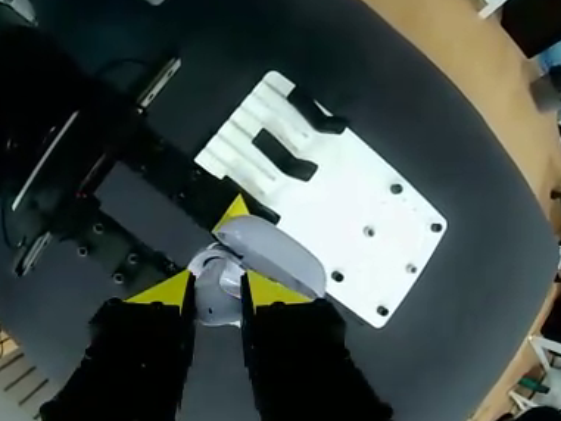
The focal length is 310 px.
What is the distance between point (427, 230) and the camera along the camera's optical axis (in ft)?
1.201

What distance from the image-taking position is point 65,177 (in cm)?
10.7

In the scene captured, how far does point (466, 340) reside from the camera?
1.299 ft

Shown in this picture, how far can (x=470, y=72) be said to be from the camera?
1.281 m

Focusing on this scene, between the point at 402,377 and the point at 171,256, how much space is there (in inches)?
13.95

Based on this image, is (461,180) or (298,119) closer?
(298,119)

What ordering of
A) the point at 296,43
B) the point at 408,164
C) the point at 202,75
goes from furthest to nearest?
the point at 408,164 → the point at 296,43 → the point at 202,75

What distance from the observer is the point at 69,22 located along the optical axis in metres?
0.280

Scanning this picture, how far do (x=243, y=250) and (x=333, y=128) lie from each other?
0.229 meters

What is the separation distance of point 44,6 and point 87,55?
0.132 m

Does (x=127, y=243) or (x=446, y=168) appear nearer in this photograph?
(x=127, y=243)

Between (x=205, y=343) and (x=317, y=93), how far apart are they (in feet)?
1.027

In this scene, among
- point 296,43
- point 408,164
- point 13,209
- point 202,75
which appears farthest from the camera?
point 408,164

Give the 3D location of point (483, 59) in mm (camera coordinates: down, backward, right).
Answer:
(-753, -1308, 1170)

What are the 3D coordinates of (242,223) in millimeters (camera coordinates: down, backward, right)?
(5, -115, -14)

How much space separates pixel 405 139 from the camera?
1.195ft

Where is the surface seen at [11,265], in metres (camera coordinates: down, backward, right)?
(0.086, -0.276, -0.324)

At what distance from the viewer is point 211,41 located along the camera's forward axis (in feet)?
1.045

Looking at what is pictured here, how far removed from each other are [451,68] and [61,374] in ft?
5.679

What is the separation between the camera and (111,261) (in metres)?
0.120

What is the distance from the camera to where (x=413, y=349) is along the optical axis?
1.230 feet

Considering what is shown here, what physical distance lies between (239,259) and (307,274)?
27mm

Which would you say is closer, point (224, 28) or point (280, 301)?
point (280, 301)
